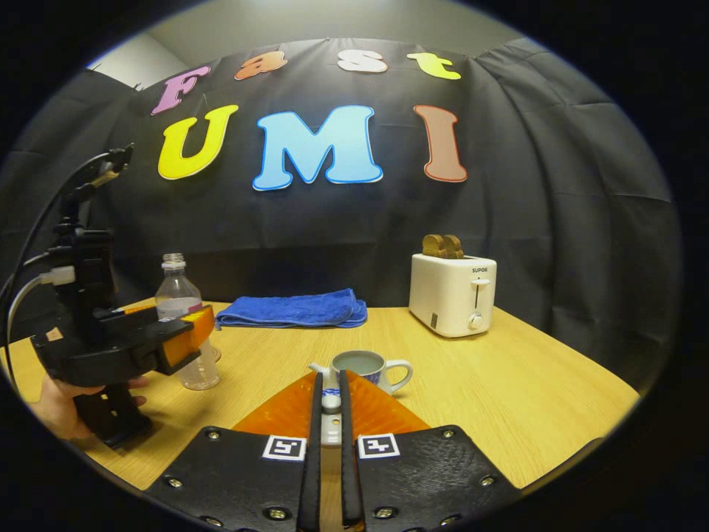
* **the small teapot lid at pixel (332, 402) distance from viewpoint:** 10 cm.
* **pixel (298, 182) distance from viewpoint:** 58 cm.
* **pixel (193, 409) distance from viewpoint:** 18 cm.
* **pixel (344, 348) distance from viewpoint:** 40 cm.
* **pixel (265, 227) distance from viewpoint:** 59 cm.
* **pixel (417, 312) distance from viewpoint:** 53 cm.
